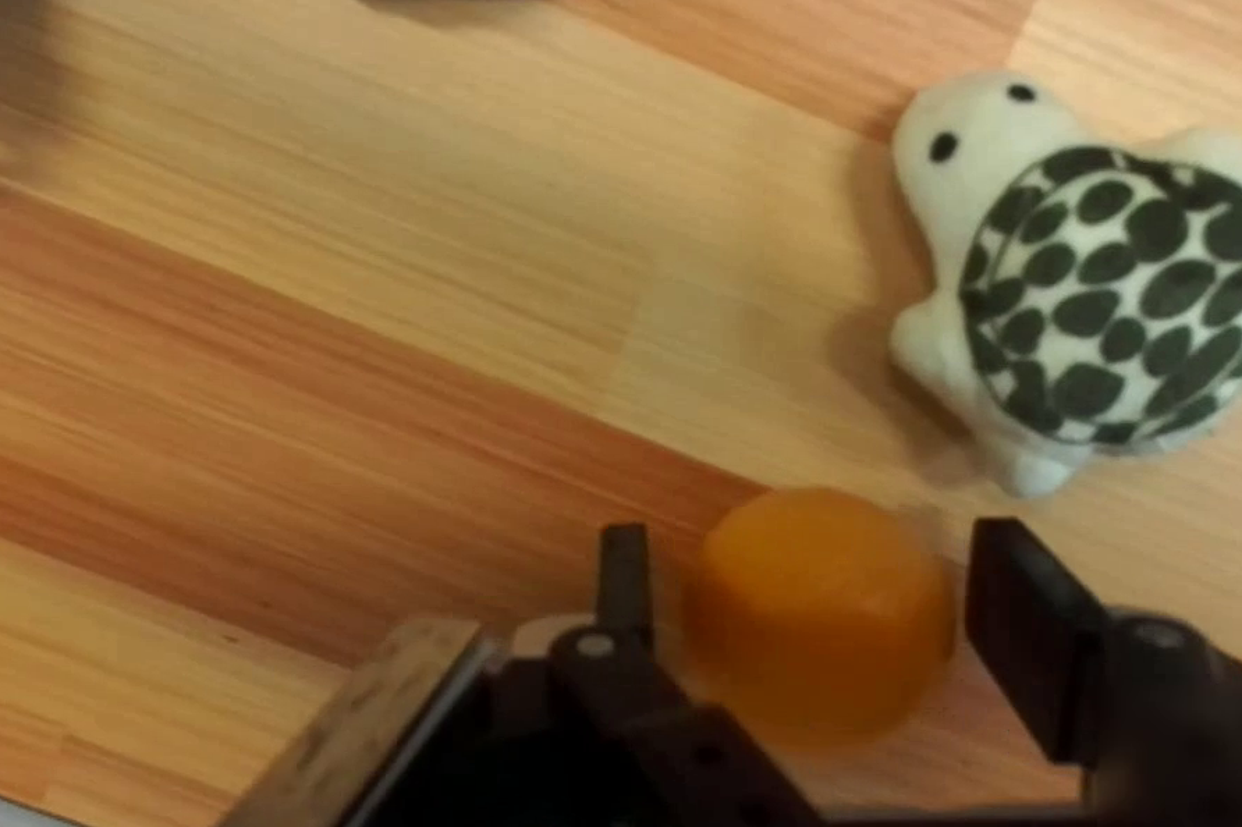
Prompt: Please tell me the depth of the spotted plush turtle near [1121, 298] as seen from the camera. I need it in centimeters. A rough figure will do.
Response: Roughly 15 cm.

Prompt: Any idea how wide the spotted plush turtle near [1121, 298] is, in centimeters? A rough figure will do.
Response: Somewhere near 7 cm.

